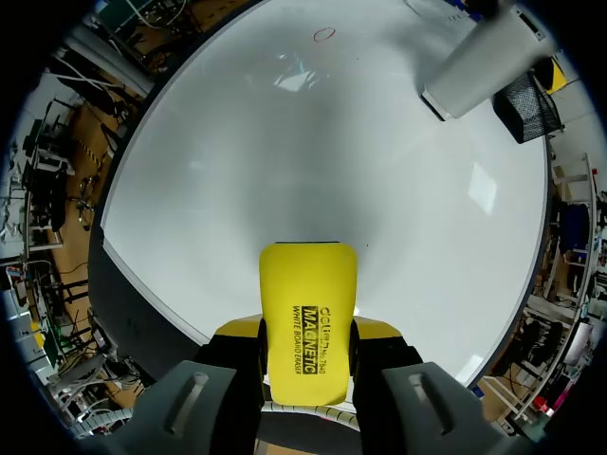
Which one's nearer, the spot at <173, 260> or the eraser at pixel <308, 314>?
The eraser at pixel <308, 314>, by the look of it.
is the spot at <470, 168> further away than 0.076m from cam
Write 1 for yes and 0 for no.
1
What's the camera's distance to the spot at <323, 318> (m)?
0.087m or so.
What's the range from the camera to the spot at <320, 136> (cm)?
15.7cm, roughly.
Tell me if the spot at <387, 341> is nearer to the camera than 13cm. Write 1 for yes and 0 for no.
1
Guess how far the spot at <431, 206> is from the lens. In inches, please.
About 6.1in from the camera.
